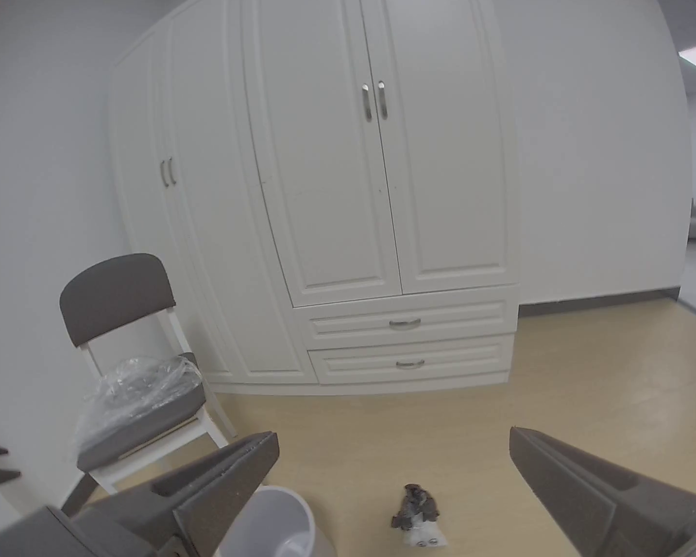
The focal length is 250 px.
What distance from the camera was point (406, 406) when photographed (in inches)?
35.16

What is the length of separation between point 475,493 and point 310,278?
2.777 ft

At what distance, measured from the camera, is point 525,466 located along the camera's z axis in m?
0.063

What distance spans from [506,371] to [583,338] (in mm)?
603

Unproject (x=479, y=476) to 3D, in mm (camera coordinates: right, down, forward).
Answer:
(365, 573, 531)

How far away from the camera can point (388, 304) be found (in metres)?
0.831

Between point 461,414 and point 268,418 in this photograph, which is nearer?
point 461,414

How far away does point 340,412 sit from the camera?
0.940 m

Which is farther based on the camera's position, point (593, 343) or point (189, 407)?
point (593, 343)

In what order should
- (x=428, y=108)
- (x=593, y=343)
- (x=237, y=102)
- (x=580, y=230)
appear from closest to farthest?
(x=428, y=108) < (x=237, y=102) < (x=593, y=343) < (x=580, y=230)

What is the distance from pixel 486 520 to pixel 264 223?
3.615ft

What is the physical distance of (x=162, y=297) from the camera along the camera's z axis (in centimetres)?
74.0

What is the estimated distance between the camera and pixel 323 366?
99.4 centimetres

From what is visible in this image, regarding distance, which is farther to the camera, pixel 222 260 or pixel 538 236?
pixel 538 236

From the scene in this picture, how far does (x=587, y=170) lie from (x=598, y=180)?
0.295 feet

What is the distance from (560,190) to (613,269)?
2.098 feet

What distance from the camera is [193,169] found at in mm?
838

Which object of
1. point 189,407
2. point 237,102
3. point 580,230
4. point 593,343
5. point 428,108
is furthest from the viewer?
point 580,230

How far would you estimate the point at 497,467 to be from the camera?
53.5cm

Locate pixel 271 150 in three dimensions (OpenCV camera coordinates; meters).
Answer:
(-0.250, -0.403, 0.763)

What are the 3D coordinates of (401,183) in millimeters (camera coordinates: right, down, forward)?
(151, -279, 713)

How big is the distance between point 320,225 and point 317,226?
11mm

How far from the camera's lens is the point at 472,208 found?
68.4cm
